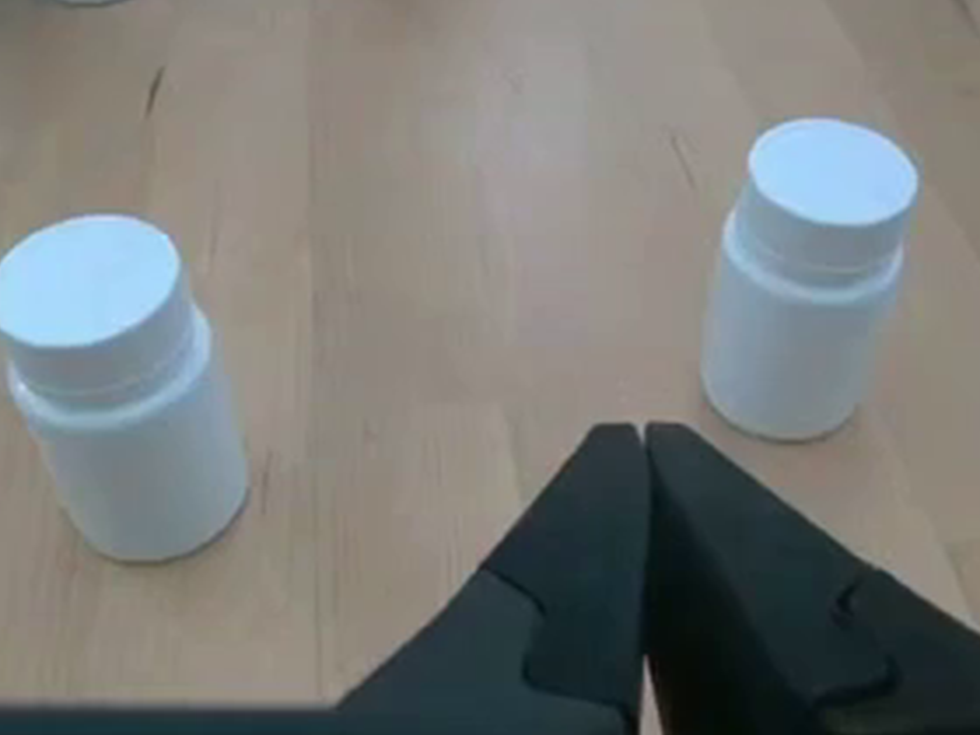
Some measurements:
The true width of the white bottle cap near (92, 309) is 3.3 cm.
